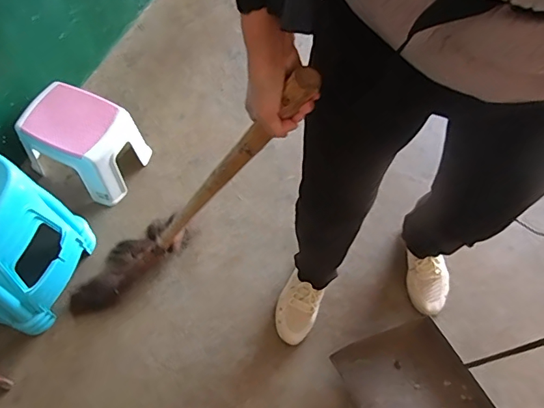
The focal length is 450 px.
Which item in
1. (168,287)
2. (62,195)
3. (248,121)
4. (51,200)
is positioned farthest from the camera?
(248,121)

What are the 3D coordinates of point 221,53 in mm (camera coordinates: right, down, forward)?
(-177, -513, 1530)

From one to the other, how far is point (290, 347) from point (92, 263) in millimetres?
561

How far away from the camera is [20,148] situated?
124.5cm

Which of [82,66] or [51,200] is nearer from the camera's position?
[51,200]

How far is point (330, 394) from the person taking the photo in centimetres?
108.6

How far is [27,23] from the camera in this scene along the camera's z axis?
1109 mm

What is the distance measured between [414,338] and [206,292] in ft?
1.677

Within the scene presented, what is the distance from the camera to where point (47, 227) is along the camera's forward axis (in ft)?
3.225

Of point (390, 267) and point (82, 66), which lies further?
point (82, 66)

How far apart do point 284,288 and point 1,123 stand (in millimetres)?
878

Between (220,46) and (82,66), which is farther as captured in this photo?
(220,46)

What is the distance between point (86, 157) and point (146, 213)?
24.4 centimetres

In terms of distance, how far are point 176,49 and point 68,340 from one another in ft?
3.370

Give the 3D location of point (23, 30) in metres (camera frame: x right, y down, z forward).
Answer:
(-0.651, -0.456, 1.110)

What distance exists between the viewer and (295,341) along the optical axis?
1.112m

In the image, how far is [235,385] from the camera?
3.497 feet

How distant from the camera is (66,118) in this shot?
1.136 meters

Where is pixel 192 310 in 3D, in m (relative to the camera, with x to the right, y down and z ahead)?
(-0.207, 0.276, 1.145)

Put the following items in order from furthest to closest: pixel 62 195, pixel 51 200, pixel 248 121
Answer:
pixel 248 121 → pixel 62 195 → pixel 51 200

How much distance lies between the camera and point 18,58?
112.6cm

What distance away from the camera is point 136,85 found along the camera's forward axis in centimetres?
146.8

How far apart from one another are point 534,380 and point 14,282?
3.985 ft
